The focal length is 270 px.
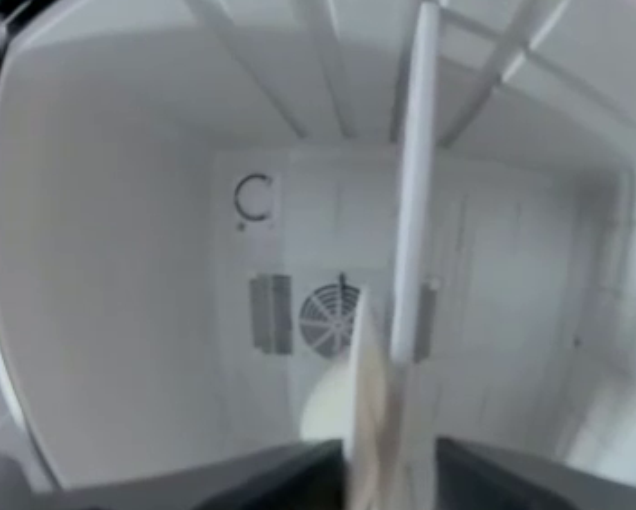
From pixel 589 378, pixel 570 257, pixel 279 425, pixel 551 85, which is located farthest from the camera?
pixel 279 425

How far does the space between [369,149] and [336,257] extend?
105 millimetres

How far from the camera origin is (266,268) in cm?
27.8

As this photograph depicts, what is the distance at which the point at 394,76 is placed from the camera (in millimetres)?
132

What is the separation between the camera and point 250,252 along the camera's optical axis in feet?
0.918

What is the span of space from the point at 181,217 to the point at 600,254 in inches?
14.83

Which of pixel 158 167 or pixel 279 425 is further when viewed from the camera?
pixel 279 425

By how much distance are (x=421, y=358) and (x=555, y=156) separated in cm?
22.4

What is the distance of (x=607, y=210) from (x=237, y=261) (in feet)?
1.176

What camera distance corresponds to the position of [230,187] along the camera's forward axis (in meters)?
0.278

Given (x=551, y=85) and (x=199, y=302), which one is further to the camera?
(x=199, y=302)

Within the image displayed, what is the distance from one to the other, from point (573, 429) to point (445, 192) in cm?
26.6

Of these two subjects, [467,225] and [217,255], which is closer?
[467,225]

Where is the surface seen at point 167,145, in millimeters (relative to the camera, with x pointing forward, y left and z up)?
(208, 119, 87)

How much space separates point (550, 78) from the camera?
0.091m

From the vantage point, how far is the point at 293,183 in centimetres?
26.6

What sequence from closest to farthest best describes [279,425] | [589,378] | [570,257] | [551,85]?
[551,85] → [589,378] → [570,257] → [279,425]

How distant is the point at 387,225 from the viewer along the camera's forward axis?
0.819 feet

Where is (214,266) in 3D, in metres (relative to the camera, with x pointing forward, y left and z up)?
(0.287, 0.108, -0.010)

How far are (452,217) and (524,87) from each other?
13.9 centimetres

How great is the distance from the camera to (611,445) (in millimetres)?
102

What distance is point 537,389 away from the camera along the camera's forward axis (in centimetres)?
21.6

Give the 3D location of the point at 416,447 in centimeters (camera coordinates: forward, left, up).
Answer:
(24.6, -10.6, -21.9)
